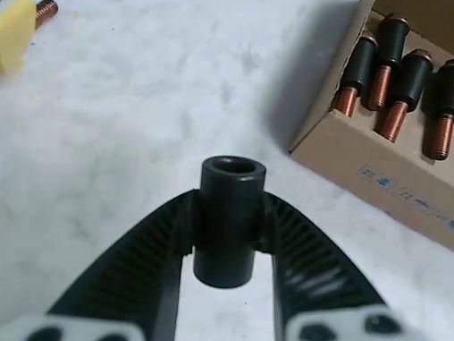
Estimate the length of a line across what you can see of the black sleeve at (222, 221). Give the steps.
Actual size ≈ 2.0 cm
Opposite edges: (199, 220), (262, 224)
Size in the image = √((262 - 199)² + (224 - 220)²) = 63 px
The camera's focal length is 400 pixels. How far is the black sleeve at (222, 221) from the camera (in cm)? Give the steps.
Distance = focal length · actual size / size in the image = 400 · 2.0 / 63 = 12.7 cm
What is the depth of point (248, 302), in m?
0.195
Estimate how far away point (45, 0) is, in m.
0.239
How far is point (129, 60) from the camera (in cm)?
24.0
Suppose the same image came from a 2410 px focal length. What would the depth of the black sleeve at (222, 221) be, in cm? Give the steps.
Distance = focal length · actual size / size in the image = 2410 · 2.0 / 63 = 76.5 cm
